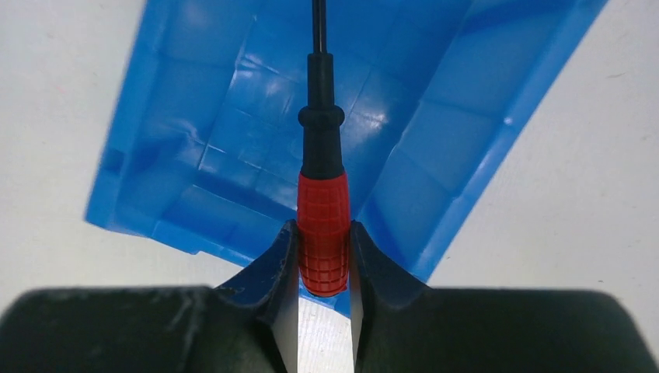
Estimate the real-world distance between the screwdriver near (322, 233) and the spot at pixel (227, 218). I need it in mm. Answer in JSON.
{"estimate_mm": 123}

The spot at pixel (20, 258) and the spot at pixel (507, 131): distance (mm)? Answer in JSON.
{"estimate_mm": 340}

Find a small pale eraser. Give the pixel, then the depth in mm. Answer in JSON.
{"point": null, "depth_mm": null}

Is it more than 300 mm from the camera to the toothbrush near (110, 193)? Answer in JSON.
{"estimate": null}

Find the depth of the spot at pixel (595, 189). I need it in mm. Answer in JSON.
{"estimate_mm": 266}

